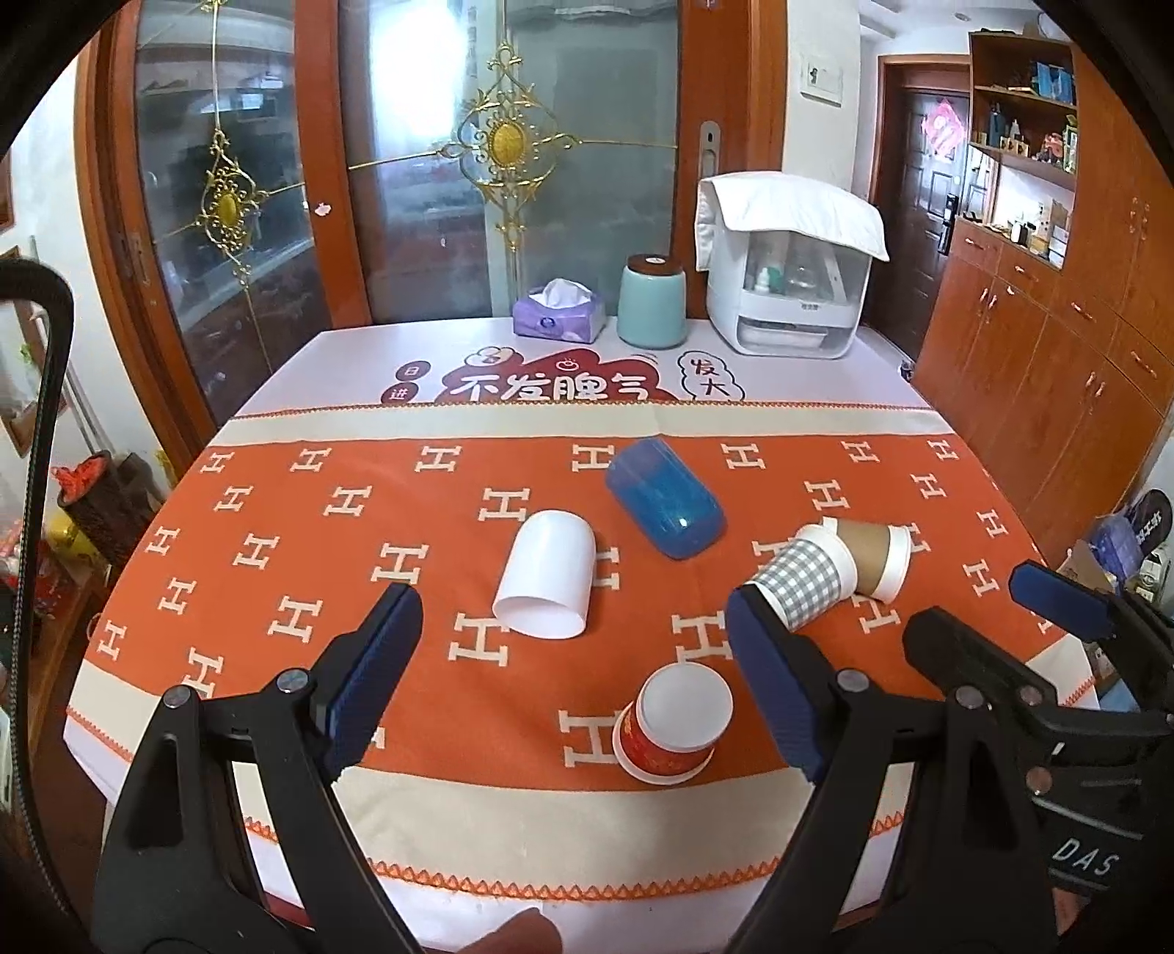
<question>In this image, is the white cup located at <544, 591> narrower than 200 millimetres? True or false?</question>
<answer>True</answer>
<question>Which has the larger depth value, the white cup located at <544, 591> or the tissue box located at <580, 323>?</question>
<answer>tissue box</answer>
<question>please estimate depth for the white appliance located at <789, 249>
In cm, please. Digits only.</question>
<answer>61.4</answer>
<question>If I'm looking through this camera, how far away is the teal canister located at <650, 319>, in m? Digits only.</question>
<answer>0.692</answer>
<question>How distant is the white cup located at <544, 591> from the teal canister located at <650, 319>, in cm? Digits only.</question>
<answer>51.8</answer>
